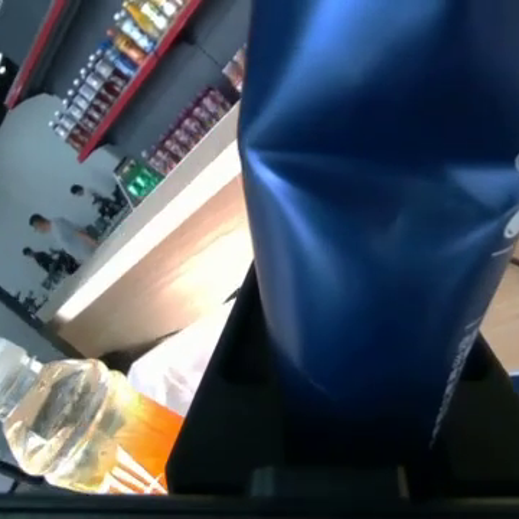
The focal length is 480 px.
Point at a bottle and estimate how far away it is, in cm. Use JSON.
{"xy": [90, 431], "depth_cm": 26.6}
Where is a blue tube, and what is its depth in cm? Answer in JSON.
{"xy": [413, 95], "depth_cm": 4.2}
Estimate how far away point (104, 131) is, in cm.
215.2
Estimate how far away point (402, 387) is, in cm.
6.2
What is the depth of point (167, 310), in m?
0.714
